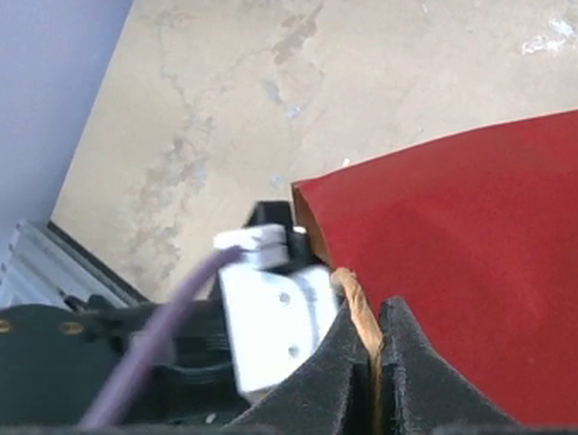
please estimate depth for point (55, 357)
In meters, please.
0.235m
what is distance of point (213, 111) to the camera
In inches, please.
28.8in
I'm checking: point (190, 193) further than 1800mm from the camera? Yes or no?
No
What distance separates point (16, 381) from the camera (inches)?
9.1in
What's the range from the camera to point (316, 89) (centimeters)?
64.3cm
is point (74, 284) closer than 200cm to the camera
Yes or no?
Yes
